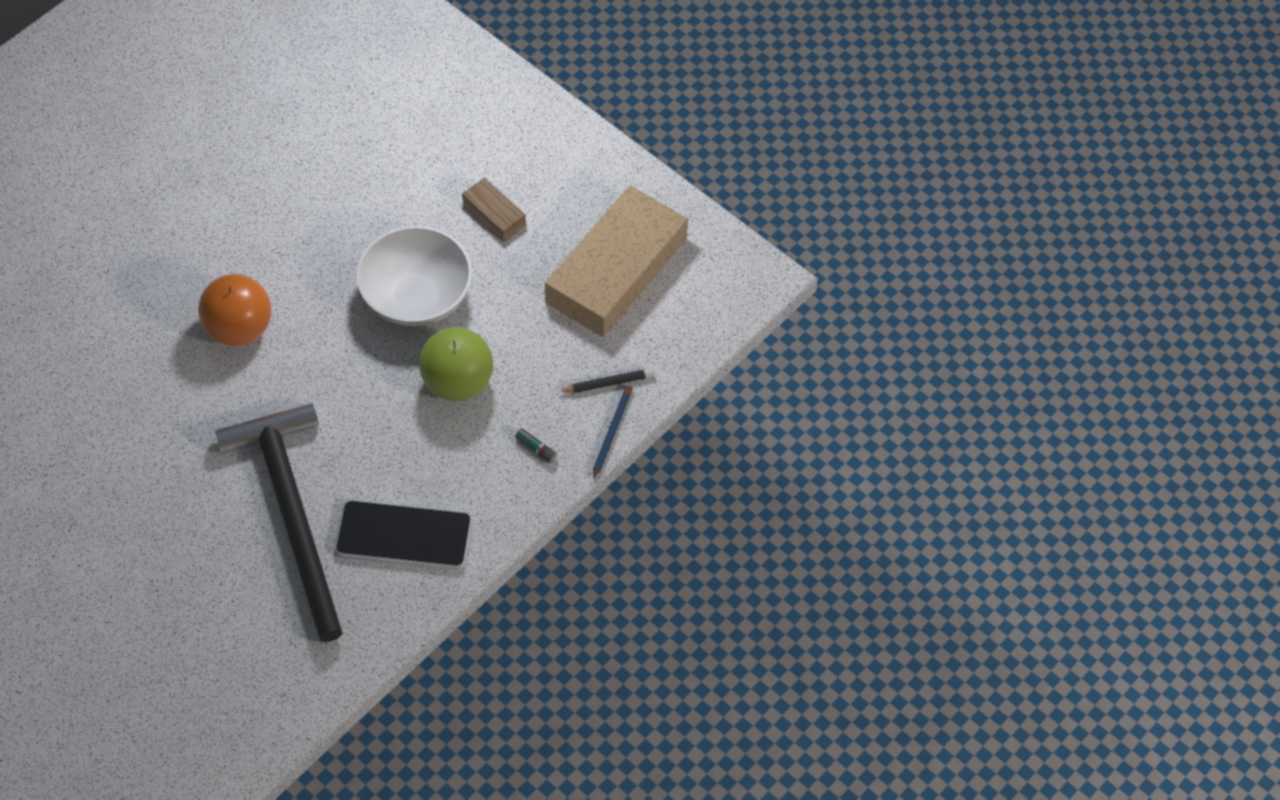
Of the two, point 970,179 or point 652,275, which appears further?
point 970,179

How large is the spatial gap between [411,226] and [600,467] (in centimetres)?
36.4

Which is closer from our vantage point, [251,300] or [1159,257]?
[251,300]

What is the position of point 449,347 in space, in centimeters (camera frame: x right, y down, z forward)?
(-20.7, -5.7, 249.7)

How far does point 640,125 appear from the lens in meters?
3.58

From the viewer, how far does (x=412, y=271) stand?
263.2 centimetres

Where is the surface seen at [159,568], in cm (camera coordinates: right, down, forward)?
(-50.9, 17.9, 243.7)

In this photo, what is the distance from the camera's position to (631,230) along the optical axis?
2.62 metres

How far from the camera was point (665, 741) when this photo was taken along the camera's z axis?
10.026ft

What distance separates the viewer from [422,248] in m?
2.63

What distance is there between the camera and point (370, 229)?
2.67 meters

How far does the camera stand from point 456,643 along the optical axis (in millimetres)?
3123

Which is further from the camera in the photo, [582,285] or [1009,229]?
[1009,229]

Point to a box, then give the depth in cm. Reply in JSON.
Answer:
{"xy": [616, 260], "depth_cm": 260.0}

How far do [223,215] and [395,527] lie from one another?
1.532 ft

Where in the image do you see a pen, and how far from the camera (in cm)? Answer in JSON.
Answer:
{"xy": [612, 430], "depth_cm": 252.4}

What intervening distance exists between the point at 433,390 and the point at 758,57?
1.32 metres

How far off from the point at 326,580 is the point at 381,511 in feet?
0.33

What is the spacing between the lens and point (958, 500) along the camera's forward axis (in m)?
3.25
